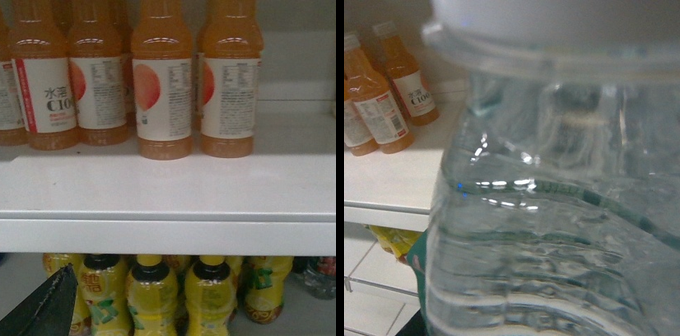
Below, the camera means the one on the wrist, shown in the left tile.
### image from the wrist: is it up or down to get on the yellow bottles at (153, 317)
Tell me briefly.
Down, in the camera frame.

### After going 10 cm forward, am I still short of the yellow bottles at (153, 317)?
yes

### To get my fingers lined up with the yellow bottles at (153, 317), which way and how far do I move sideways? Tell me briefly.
Looks like 4.0 cm to the left.

